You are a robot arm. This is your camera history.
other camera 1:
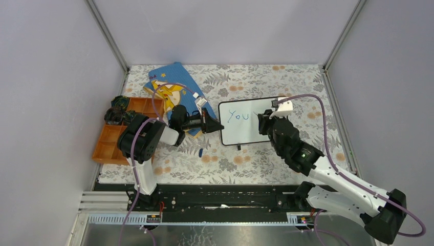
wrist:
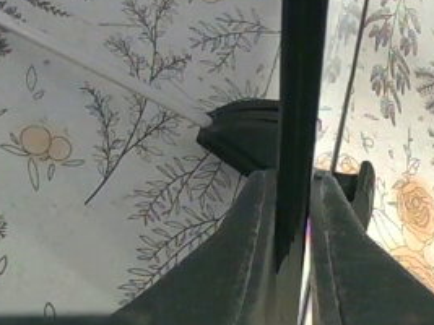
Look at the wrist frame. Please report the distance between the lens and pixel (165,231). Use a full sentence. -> The camera sees pixel (165,231) at a depth of 0.243 m.
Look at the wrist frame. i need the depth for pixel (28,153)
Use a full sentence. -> The depth of pixel (28,153) is 0.228 m.
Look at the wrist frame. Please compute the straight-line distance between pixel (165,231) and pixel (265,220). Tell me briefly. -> Straight-line distance, pixel (165,231) to pixel (265,220): 0.132 m.
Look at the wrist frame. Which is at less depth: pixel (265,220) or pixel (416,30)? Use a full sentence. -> Of pixel (416,30) and pixel (265,220), the one nearer the lens is pixel (265,220).
